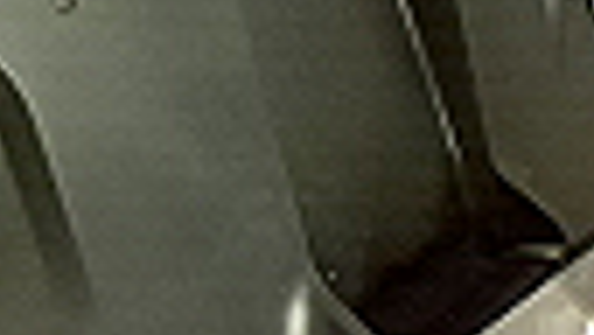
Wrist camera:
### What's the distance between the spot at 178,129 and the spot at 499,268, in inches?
10.5 in

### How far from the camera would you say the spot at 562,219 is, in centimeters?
51.9 cm

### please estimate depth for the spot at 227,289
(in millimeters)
325 mm

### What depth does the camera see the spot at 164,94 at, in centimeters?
30.0 cm

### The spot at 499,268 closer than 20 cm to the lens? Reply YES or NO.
NO

